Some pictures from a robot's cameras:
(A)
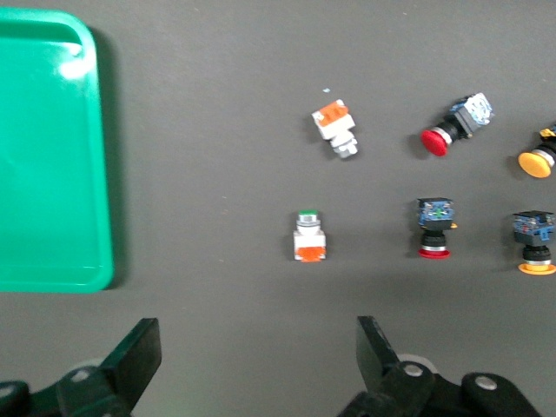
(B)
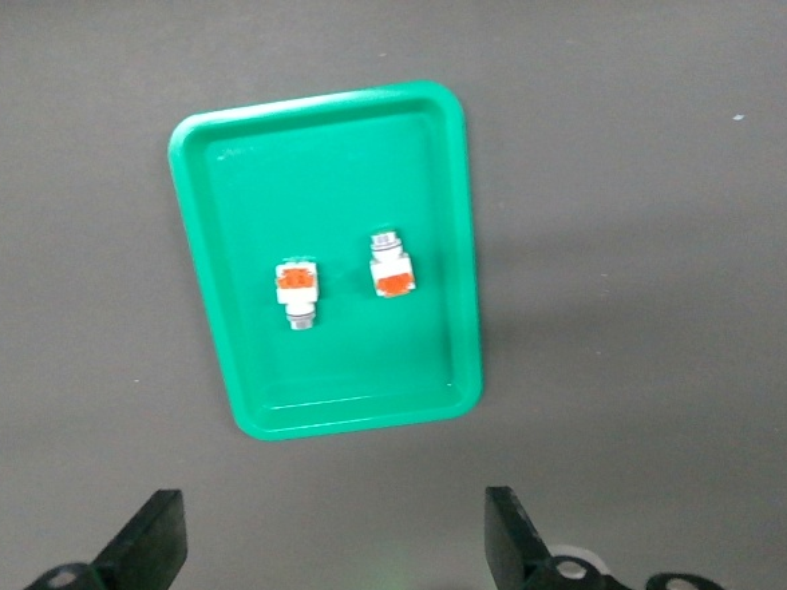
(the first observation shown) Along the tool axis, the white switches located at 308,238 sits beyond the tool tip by ten inches.
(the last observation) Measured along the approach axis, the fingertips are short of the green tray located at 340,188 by fourteen inches.
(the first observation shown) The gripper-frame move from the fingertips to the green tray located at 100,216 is eight inches left, one inch up and ten inches forward.
